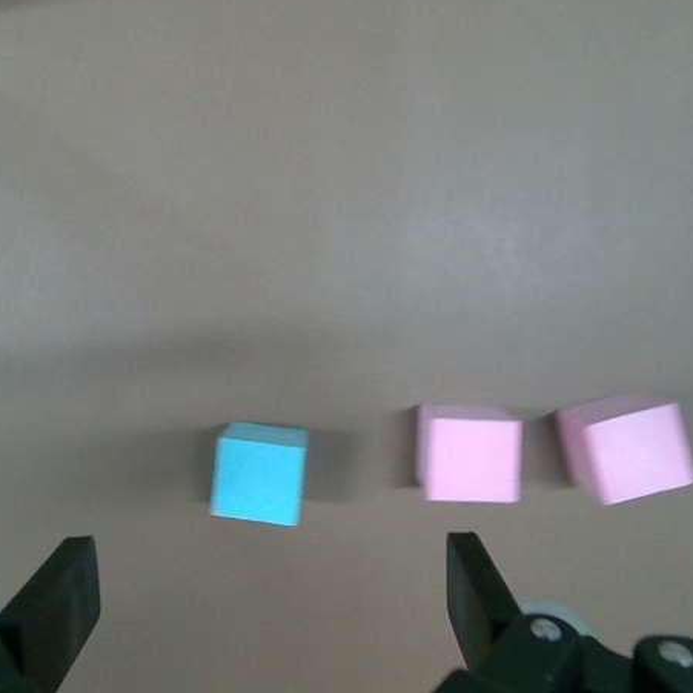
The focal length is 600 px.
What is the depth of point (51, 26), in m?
0.481
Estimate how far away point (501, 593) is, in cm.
11.8
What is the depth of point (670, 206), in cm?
46.3
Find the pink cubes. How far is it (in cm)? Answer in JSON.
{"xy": [469, 452], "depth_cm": 42.1}
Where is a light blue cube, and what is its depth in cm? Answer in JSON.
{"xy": [260, 475], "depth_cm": 42.7}
